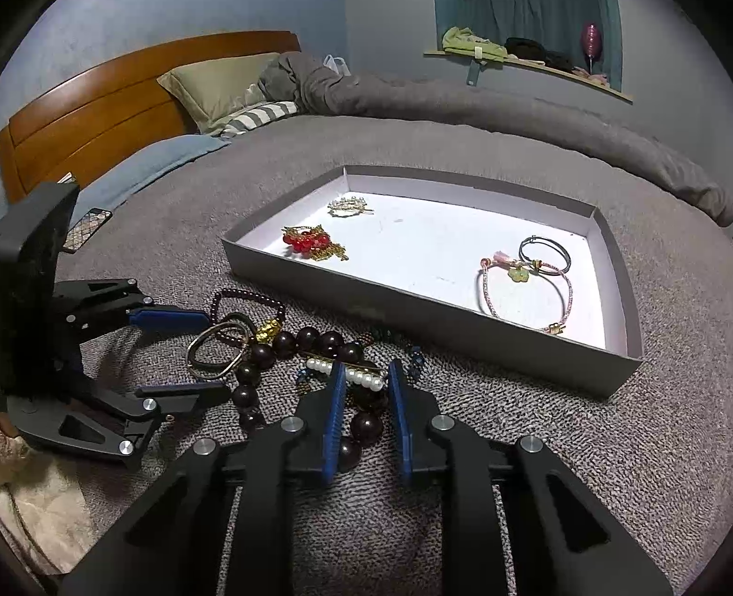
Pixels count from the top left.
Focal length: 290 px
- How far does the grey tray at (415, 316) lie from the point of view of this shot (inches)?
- 5.7 inches
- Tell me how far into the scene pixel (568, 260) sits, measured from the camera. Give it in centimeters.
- 20.0 centimeters
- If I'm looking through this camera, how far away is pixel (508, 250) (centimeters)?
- 21.8 centimeters
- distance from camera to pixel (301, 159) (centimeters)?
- 47.4 centimeters
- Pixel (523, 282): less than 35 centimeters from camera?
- yes
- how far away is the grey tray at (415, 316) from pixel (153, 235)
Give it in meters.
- 0.379 meters
